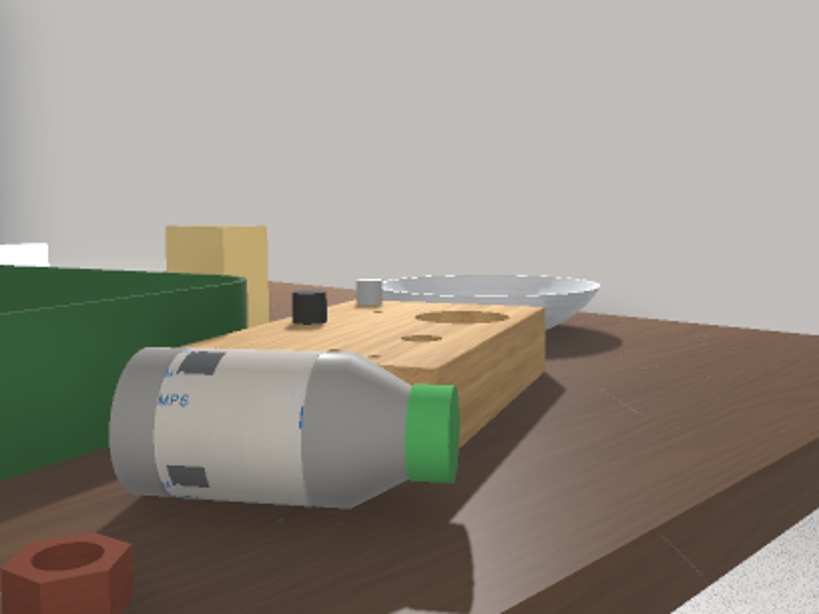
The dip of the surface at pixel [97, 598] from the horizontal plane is 90°.
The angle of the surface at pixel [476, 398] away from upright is 0°.
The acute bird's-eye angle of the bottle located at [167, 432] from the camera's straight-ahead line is 80°.
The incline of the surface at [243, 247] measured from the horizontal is 90°.
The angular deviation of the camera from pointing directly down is 83°.
